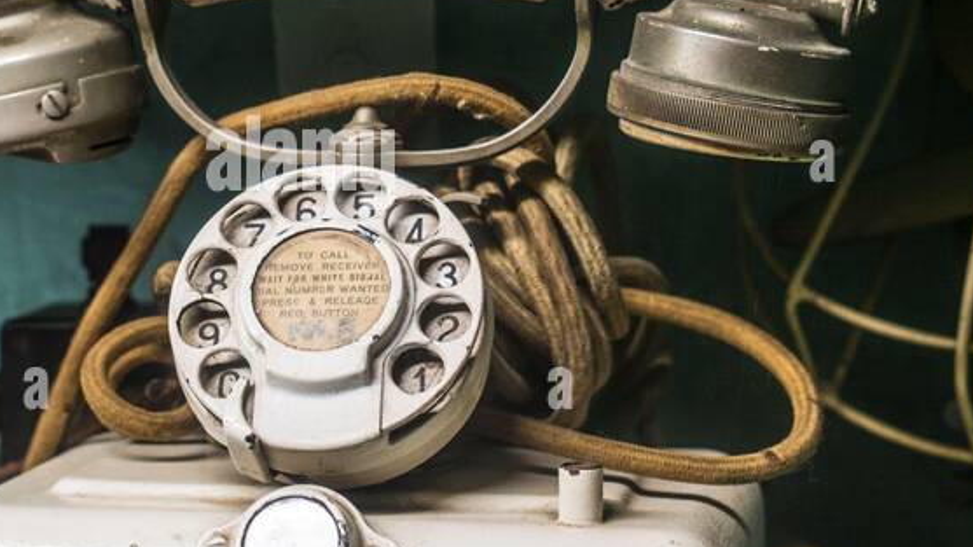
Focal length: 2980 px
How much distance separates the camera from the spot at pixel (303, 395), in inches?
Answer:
26.8 in.
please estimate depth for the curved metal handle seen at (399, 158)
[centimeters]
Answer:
73.2 cm.
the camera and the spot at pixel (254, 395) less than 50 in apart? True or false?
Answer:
True.
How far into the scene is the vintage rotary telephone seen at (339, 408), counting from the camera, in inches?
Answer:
26.7 in.
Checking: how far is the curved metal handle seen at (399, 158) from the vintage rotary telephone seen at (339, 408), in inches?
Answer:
3.2 in.
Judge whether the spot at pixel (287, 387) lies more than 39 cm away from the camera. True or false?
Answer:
True.
